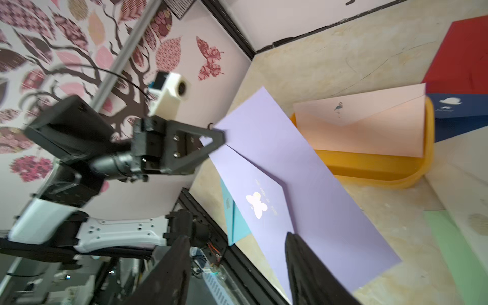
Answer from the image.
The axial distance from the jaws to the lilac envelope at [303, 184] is 0.089 meters.
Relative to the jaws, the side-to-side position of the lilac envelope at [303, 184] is 0.071 meters to the right.
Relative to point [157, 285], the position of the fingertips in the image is higher.
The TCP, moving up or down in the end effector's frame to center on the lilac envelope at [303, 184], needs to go 0.032 meters down.
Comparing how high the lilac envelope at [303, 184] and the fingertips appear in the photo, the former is higher.
